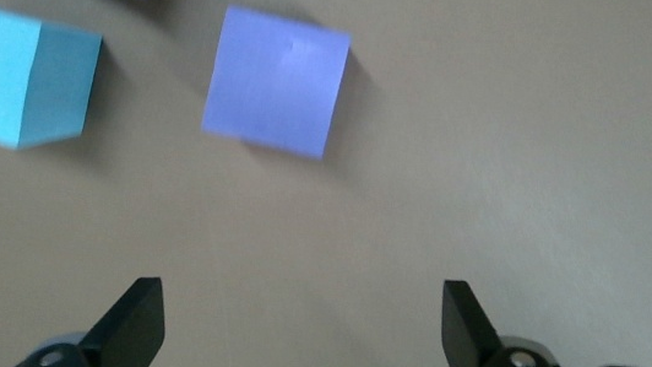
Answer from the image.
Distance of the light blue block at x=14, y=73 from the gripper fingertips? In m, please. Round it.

0.17 metres

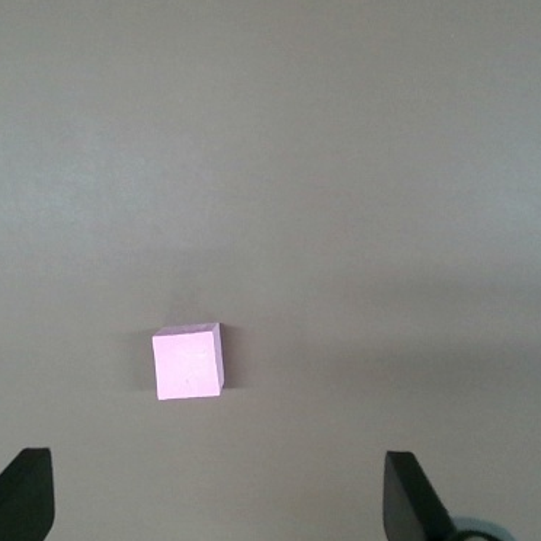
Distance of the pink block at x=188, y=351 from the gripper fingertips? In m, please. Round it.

0.37 metres

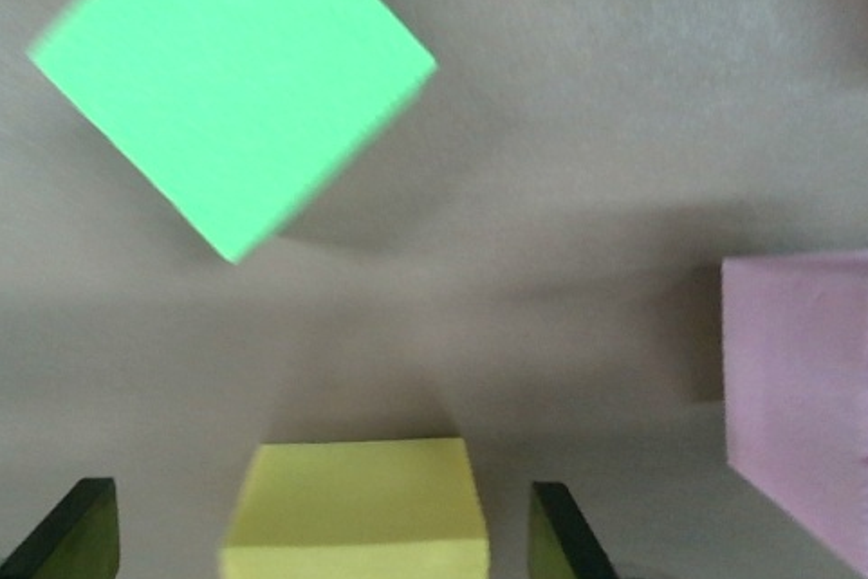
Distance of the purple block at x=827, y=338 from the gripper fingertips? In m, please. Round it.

0.12 metres

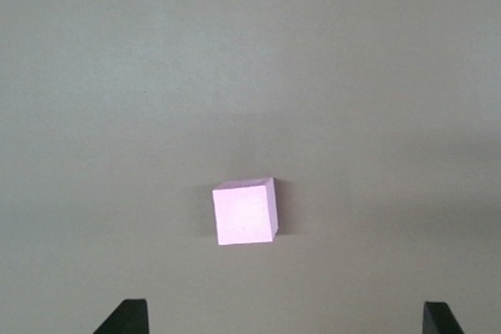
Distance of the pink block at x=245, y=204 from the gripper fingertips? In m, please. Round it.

0.35 metres

